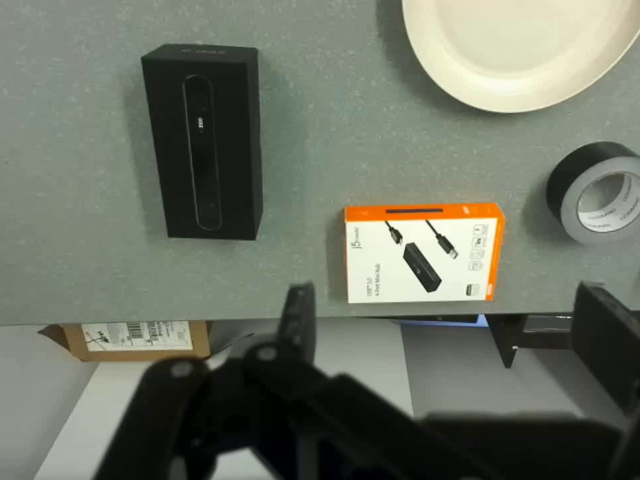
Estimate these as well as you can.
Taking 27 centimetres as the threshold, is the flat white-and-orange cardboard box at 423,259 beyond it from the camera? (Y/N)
Y
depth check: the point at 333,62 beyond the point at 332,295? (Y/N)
N
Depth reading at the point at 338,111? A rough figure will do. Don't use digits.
Fifty-seven centimetres
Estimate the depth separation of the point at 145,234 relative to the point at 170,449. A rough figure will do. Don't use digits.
Fifty-eight centimetres
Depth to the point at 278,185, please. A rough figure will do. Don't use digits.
Sixty-two centimetres
